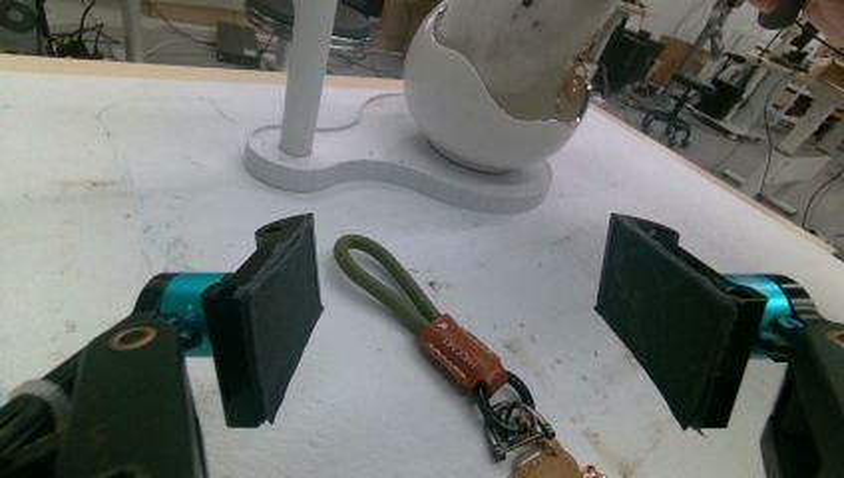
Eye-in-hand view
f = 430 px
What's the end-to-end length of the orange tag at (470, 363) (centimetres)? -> Probably 3.9 cm.
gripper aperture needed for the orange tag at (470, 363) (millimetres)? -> That'd be about 18 mm.
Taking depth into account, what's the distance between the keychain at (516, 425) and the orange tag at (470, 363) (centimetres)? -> roughly 2.9 cm
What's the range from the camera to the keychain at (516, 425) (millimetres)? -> Depth: 170 mm.
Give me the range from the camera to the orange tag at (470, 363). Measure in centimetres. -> Around 17.9 cm.
